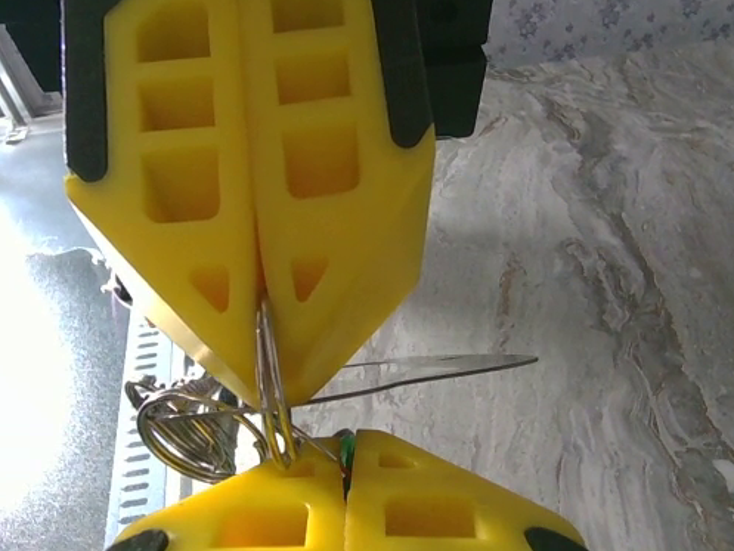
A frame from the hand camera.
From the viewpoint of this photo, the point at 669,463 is 41 cm away.
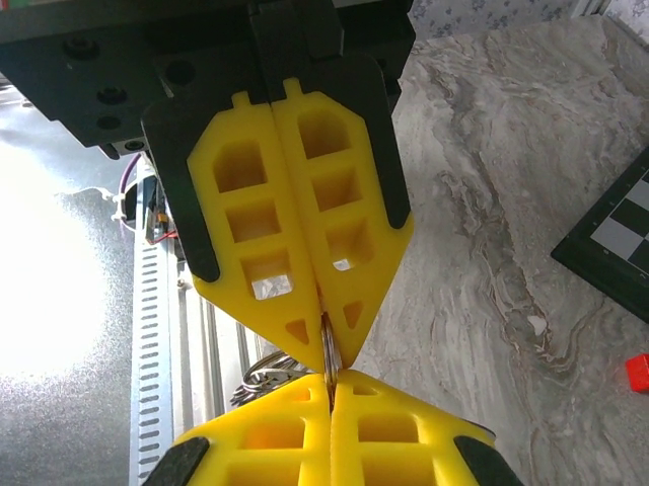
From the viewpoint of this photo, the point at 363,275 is 9 cm away.
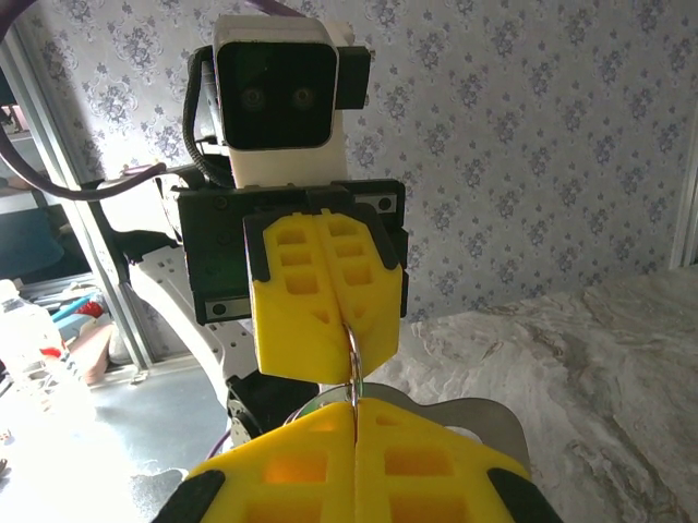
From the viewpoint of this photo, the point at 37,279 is 116 cm away.
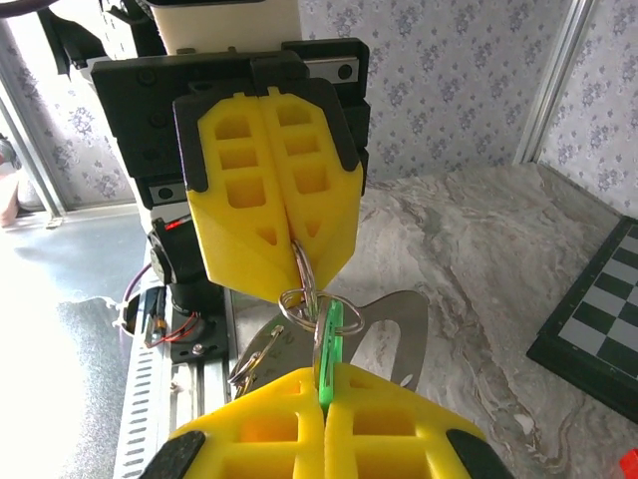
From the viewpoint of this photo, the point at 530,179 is 83 cm away.
